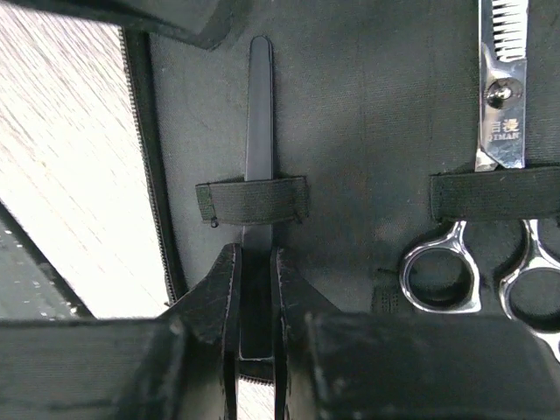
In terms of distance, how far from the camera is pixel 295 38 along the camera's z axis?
0.433ft

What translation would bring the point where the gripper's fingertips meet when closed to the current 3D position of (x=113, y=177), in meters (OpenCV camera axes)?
(-0.067, -0.032, 0.018)

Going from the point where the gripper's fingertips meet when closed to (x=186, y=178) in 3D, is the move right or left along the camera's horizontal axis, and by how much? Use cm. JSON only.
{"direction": "left", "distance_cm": 3.0}

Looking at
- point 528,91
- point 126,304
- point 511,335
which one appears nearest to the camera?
point 511,335

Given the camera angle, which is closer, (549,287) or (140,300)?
(549,287)

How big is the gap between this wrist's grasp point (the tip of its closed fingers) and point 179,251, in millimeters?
39

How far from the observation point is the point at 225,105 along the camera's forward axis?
0.463 ft

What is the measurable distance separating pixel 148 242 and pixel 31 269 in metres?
0.075

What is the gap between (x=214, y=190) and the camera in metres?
0.147

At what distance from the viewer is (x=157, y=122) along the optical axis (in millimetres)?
149

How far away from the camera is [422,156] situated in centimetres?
12.8

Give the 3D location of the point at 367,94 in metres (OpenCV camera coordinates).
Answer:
(0.029, -0.039, 0.128)

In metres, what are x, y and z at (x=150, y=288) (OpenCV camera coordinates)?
(-0.063, 0.038, 0.180)

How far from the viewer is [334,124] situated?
0.436 ft

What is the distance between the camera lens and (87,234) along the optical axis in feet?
0.589

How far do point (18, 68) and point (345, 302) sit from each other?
174mm

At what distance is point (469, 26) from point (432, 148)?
3.7 cm

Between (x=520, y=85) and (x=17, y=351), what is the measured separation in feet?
0.434

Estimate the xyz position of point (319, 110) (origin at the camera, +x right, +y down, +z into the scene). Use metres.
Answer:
(0.014, -0.035, 0.133)

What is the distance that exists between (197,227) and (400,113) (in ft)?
0.294

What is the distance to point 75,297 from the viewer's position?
0.638 ft

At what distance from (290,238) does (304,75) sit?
0.060 m

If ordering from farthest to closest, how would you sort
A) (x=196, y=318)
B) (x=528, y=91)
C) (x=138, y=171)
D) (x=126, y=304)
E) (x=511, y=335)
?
(x=126, y=304), (x=138, y=171), (x=528, y=91), (x=196, y=318), (x=511, y=335)

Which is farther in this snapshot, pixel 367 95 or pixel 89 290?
pixel 89 290

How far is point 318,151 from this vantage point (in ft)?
0.449

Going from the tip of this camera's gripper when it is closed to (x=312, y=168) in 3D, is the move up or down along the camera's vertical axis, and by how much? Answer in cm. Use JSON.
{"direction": "up", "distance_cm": 3.2}

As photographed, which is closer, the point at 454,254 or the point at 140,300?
the point at 454,254
